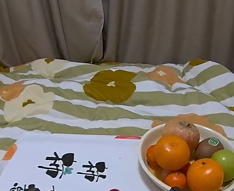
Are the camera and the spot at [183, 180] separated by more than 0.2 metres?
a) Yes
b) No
a)
